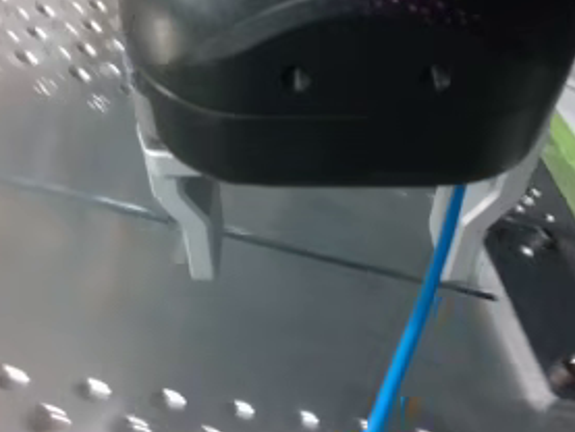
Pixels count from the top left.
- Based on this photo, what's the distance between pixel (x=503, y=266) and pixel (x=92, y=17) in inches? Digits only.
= 8.5
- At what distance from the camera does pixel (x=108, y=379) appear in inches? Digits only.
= 6.5
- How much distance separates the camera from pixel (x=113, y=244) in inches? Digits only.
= 7.9
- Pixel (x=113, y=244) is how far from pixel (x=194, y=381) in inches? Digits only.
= 2.1
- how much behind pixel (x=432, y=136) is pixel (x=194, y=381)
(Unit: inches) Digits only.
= 3.6
